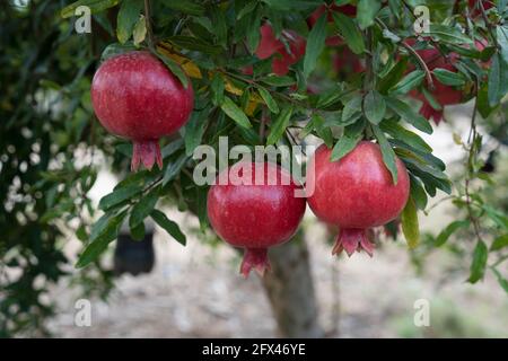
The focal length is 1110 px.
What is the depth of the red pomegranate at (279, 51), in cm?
125.5
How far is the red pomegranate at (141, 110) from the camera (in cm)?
93.5
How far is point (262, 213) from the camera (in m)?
0.957
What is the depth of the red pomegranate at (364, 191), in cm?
92.6
